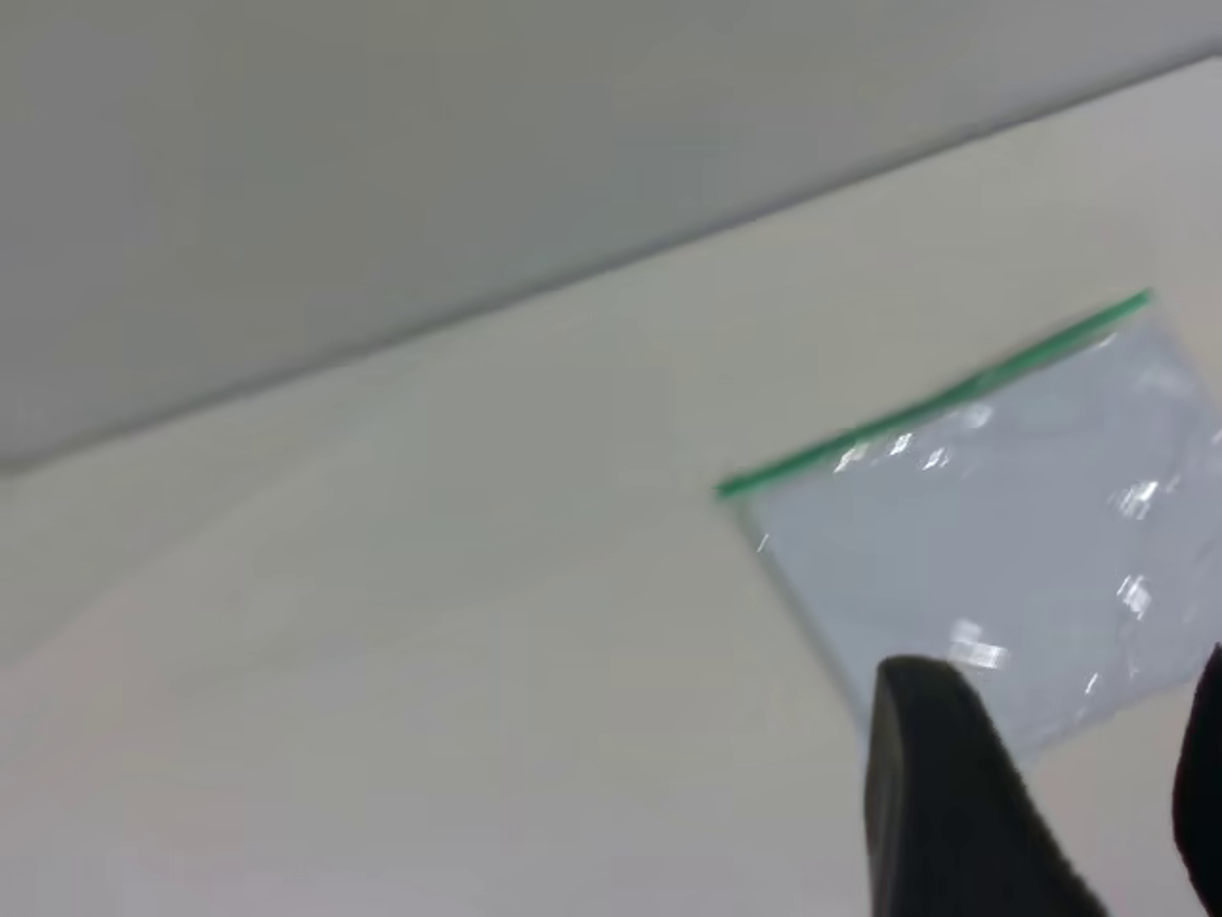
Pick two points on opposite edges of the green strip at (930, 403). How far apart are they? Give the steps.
Actual size: about 32.4 cm
Endpoints: (721, 498), (1147, 305)
Size in pixels = sqrt((1147 - 721)^2 + (498 - 305)^2) = 468 px
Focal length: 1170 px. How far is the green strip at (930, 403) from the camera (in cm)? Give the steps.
Depth = focal length * actual size / size in pixels = 1170 * 32.4 / 468 = 81.0 cm
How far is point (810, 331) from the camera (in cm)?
82.1
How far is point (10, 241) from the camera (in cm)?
62.7
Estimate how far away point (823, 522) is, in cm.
74.5
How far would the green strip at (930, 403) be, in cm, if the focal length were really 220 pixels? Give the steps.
Depth = focal length * actual size / size in pixels = 220 * 32.4 / 468 = 15.2 cm
